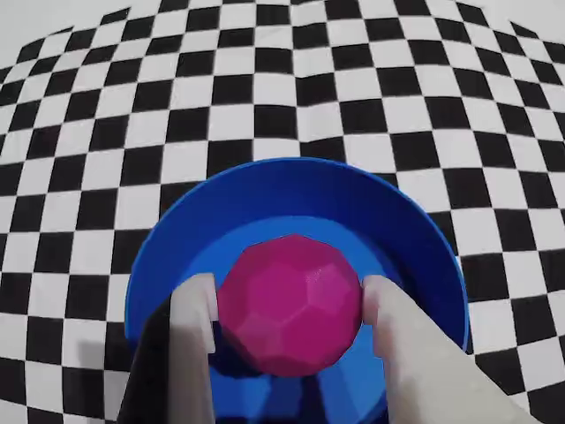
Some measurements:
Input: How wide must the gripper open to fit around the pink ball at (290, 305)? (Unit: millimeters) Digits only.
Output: 38
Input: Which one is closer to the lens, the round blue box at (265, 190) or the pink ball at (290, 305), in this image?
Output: pink ball
